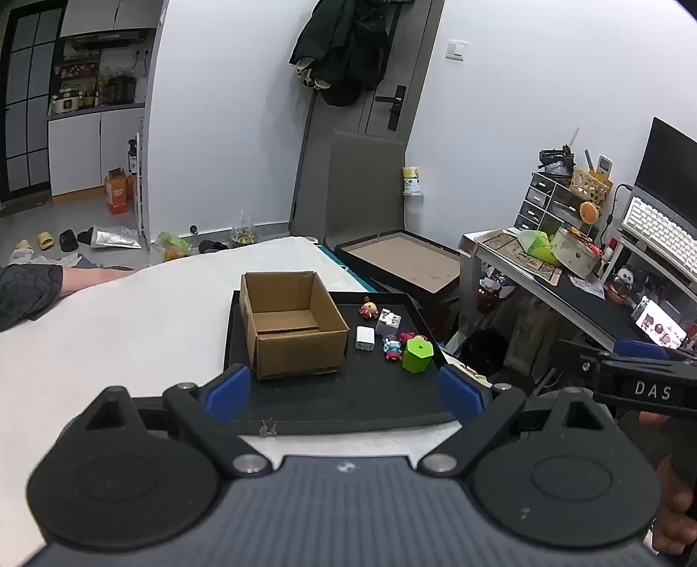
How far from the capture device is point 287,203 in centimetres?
204.6

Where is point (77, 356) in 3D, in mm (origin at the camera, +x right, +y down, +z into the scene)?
(-533, 128, 478)

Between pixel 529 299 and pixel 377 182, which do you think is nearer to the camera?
pixel 529 299

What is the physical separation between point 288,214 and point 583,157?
5.762ft

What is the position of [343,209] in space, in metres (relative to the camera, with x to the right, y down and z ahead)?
(-0.005, -0.299, 1.149)

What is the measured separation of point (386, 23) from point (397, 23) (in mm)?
106

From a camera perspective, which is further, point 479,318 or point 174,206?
point 174,206

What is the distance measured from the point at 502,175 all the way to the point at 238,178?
55.38 inches

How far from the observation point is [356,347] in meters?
0.66

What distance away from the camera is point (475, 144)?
1.06 m

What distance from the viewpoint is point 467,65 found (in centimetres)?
96.7

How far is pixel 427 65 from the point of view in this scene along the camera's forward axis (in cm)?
110.2

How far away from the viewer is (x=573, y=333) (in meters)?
0.79

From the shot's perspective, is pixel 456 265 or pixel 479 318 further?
pixel 456 265

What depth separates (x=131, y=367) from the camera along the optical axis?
0.50 metres

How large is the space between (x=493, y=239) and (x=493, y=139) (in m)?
0.54

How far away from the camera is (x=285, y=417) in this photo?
0.49 metres

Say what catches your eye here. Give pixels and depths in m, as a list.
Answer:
- cardboard box (292, 324): 0.676 m
- green hexagonal container (417, 356): 0.607 m
- white-covered bed (131, 332): 0.568 m
- white charger (365, 338): 0.667 m
- grey block (388, 322): 0.693 m
- black tray (349, 406): 0.539 m
